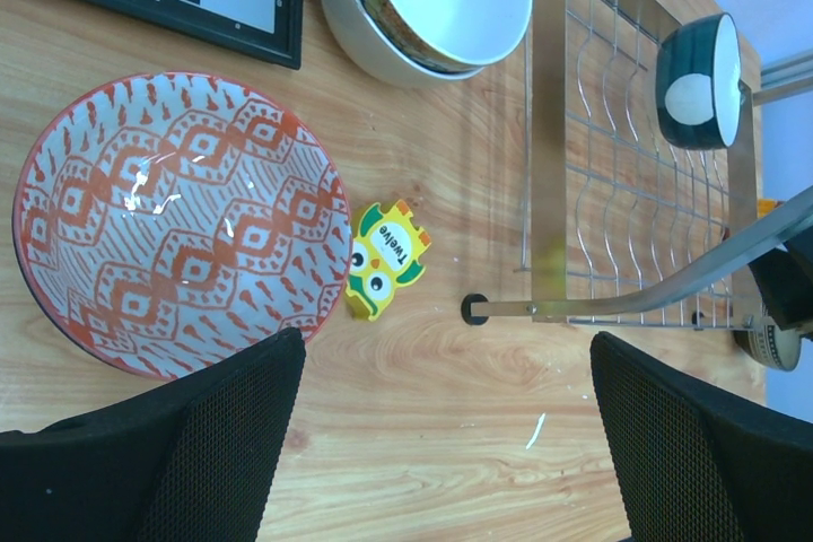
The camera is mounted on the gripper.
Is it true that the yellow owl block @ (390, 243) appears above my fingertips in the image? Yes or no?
yes
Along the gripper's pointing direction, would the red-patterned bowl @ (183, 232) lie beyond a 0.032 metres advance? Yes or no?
yes
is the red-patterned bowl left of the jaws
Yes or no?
yes
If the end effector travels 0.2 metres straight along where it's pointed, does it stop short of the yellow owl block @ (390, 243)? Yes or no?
no
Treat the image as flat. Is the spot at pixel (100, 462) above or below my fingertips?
below
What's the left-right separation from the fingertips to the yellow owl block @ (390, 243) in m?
left by 0.036 metres
